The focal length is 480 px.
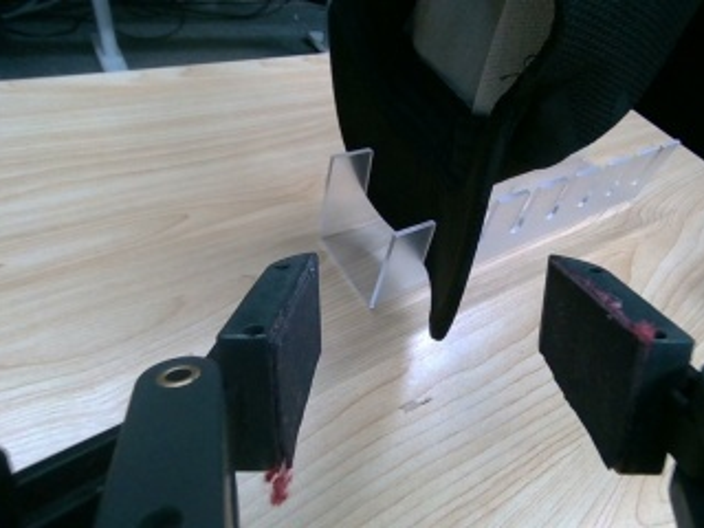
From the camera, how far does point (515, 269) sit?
1.106 ft

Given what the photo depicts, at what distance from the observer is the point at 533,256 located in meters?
0.350

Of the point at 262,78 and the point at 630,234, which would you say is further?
the point at 262,78

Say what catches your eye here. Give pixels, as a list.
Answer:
- clear slotted plastic strip (581, 199)
- clear plastic stand (377, 236)

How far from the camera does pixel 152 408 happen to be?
63mm

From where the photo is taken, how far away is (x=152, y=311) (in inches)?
10.46

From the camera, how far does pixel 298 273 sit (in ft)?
0.305

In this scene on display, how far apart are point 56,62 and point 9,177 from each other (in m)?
1.502

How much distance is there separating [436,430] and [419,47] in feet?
0.635

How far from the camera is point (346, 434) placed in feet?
0.783

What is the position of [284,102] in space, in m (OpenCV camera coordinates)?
(-0.058, -0.141, 0.420)

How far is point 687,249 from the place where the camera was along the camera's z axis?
1.284ft

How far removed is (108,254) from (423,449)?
209 mm

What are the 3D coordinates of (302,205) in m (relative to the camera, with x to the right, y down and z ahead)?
(-0.034, -0.041, 0.341)

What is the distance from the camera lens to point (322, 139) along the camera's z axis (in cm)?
39.5

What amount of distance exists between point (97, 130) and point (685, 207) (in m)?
0.512

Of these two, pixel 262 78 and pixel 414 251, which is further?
pixel 262 78

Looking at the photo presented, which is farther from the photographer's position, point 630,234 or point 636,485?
point 630,234
